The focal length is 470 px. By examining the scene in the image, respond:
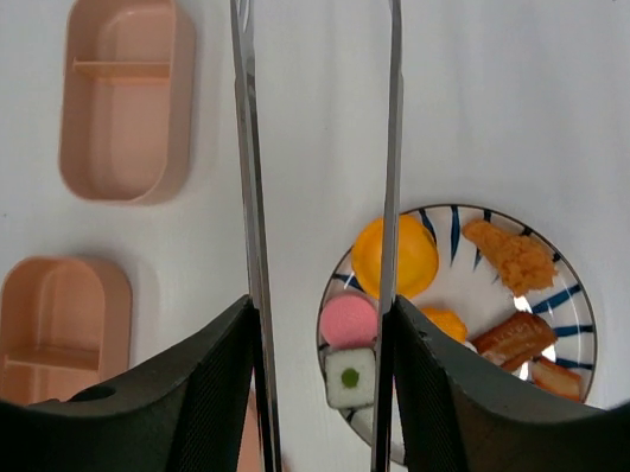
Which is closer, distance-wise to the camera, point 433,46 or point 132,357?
point 433,46

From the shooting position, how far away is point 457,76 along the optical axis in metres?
0.366

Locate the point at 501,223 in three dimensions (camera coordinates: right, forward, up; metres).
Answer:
(0.137, 0.337, 0.009)

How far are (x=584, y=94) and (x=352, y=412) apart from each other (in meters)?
0.300

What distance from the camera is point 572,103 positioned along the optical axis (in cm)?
34.5

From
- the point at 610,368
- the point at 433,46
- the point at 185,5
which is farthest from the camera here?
the point at 185,5

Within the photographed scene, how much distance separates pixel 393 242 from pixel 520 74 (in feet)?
0.553

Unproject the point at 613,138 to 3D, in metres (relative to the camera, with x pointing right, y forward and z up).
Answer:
(0.224, 0.337, 0.073)

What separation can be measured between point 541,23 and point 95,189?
39.6 centimetres

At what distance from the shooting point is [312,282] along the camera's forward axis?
0.383m

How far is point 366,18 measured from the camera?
38.5 cm

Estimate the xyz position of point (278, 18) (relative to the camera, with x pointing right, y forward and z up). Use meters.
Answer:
(-0.032, 0.402, 0.188)

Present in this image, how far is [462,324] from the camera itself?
32.6 centimetres

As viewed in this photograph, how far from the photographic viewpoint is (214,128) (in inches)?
16.15

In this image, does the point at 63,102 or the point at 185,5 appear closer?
the point at 63,102

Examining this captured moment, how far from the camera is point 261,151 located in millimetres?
399

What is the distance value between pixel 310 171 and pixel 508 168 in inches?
6.19

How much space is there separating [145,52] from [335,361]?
318mm

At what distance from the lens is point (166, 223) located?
416mm

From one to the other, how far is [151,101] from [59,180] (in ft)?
0.386

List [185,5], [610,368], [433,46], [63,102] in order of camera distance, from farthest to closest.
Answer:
[185,5], [63,102], [433,46], [610,368]

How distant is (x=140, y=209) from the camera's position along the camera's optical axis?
42.3cm

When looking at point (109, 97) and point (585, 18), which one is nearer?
point (585, 18)
